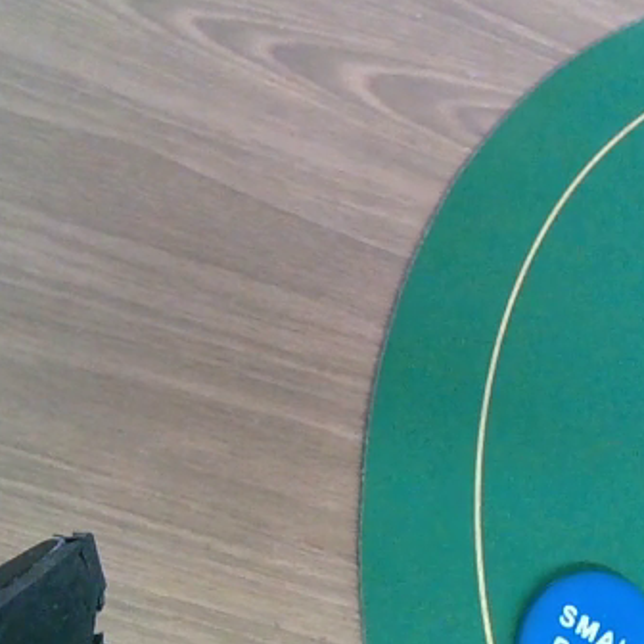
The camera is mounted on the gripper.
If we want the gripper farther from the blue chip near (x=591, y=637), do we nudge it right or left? left
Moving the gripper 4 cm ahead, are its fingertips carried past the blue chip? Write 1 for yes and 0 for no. 0
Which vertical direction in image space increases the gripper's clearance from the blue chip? up
